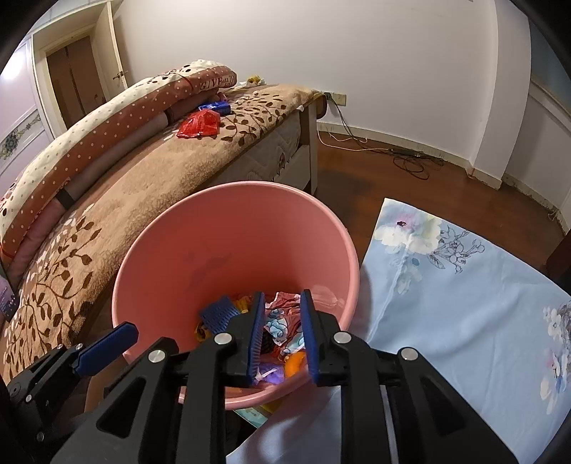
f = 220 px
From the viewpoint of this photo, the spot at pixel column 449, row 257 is 0.19 m away.
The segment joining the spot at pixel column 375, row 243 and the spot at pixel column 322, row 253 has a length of 0.06 m.
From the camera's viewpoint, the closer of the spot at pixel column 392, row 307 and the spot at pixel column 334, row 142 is the spot at pixel column 392, row 307.
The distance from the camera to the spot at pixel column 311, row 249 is 0.24 m.
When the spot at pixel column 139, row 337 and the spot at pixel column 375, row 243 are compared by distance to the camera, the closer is the spot at pixel column 139, row 337.
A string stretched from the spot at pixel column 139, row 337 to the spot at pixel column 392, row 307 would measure 0.23 m.
